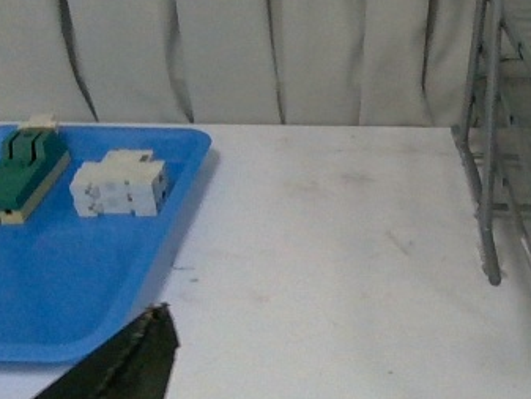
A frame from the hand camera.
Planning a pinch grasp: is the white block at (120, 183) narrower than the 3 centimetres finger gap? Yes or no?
no
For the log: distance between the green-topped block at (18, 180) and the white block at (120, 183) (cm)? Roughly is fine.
Approximately 10 centimetres.
